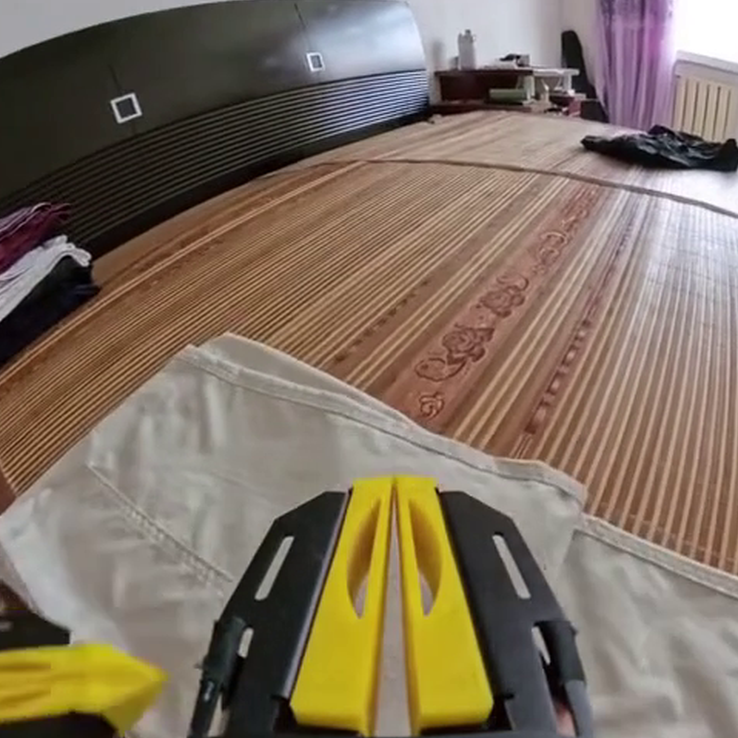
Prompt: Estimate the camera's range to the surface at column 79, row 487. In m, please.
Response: about 0.395 meters

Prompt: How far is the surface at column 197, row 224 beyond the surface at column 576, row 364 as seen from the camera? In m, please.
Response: about 0.664 meters

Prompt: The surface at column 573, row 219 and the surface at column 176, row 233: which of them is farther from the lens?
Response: the surface at column 176, row 233

